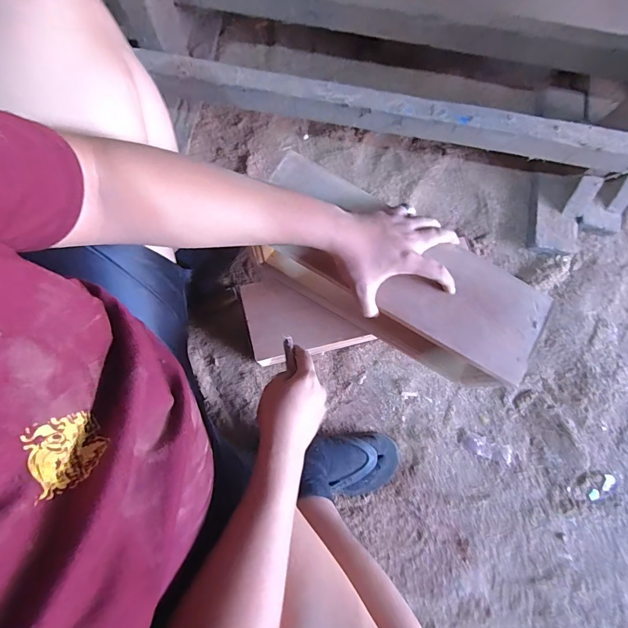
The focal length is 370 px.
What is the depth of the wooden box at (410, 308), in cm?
52.9
